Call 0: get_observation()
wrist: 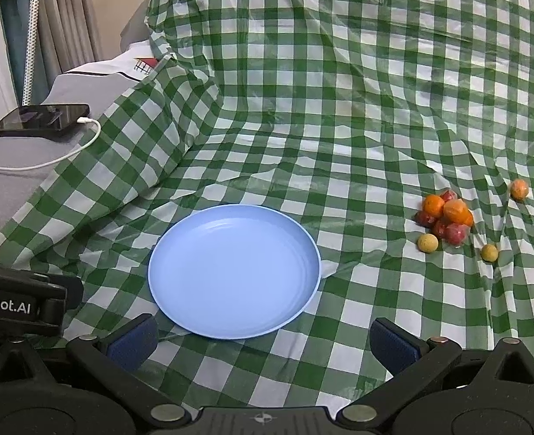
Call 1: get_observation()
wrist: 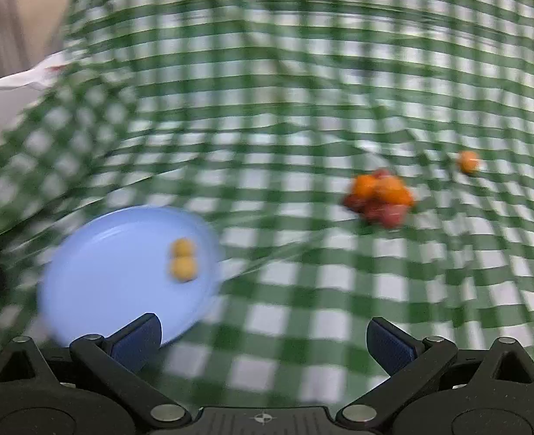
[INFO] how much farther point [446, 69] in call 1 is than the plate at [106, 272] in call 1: 20.6 centimeters
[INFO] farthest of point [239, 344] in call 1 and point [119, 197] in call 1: Point [119, 197] in call 1
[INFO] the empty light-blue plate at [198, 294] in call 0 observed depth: 35.6 centimeters
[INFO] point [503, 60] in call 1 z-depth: 49.2 centimeters
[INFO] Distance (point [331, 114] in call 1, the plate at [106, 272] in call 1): 45.0 centimeters
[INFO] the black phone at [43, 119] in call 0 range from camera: 36.5 centimeters
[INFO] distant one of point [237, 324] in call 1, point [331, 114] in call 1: Point [331, 114] in call 1
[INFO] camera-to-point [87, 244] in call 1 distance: 34.4 centimeters
